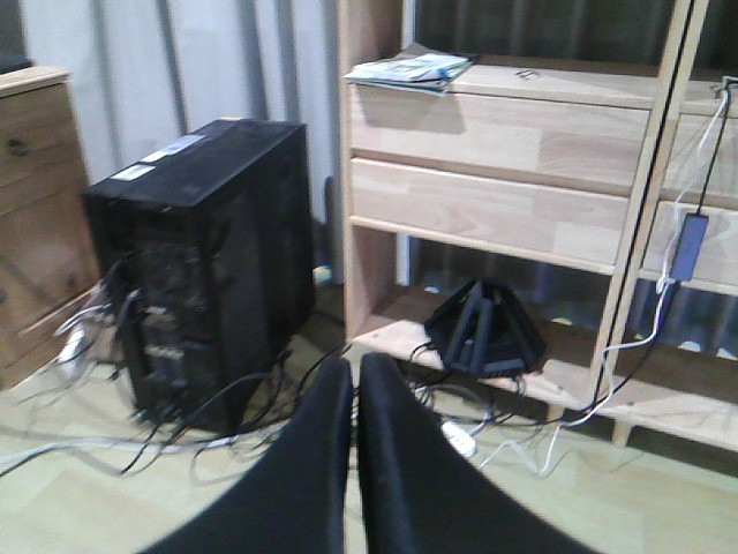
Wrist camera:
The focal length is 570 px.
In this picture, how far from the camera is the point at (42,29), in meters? 1.820
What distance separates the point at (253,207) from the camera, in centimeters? 127.1
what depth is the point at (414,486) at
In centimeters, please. 7.1
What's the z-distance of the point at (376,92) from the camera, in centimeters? 112.9
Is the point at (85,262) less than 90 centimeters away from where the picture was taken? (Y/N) N.
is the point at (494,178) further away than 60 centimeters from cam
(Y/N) Y.
